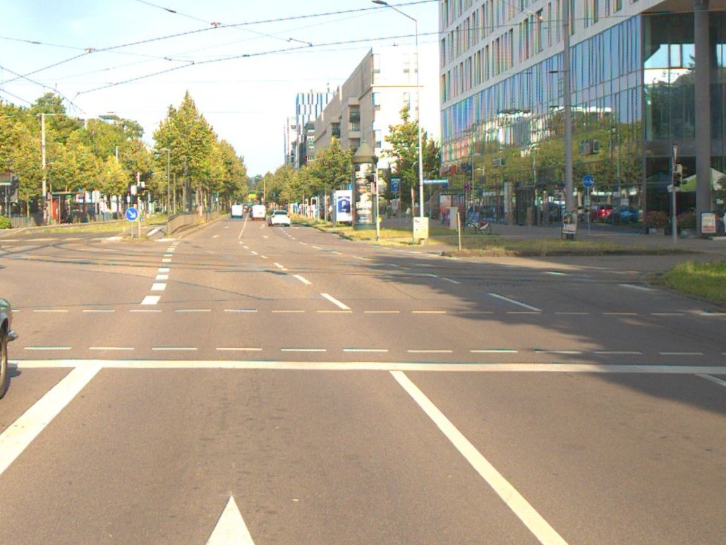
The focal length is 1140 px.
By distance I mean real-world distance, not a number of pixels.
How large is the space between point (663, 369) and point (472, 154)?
58569mm

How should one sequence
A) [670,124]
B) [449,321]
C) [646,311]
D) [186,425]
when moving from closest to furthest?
1. [186,425]
2. [449,321]
3. [646,311]
4. [670,124]

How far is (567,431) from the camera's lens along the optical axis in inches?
328

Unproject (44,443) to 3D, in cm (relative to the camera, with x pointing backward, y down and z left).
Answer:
(-740, 108, 209)

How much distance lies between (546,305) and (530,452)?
11013 mm

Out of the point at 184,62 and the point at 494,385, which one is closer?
the point at 494,385

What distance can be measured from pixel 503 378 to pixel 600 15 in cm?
5719

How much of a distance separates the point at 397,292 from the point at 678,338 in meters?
7.19

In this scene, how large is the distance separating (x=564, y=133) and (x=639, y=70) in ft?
30.0

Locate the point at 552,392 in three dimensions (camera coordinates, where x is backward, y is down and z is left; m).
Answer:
(-10.15, 0.98, -1.64)

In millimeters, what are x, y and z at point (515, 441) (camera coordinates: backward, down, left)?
(-7841, 1078, -1015)

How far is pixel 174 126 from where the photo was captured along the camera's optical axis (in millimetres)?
72344

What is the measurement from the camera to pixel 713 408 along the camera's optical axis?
9.51 m

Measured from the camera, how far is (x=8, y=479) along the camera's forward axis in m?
6.52

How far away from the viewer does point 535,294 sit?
20462 mm

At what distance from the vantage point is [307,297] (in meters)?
19.4

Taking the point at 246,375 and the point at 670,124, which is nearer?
the point at 246,375

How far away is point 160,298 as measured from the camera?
18914mm

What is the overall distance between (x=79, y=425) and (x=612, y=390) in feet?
15.4

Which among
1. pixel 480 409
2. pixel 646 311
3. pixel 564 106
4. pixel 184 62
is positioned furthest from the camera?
pixel 564 106

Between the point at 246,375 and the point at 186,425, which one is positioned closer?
the point at 186,425

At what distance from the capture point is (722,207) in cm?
5178

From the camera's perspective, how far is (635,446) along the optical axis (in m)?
7.84
